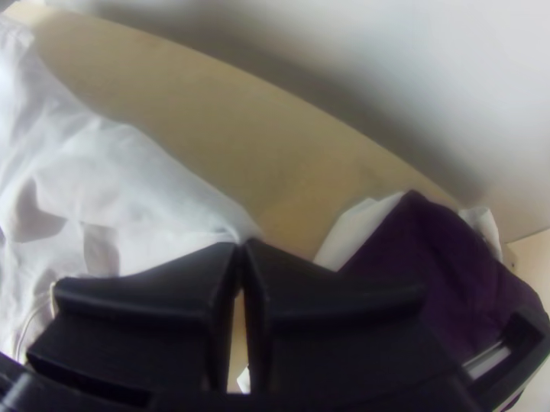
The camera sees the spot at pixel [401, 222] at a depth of 0.192m.
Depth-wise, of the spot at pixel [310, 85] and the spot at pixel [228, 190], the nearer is the spot at pixel [228, 190].
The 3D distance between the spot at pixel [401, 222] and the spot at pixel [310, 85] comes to 0.382m.
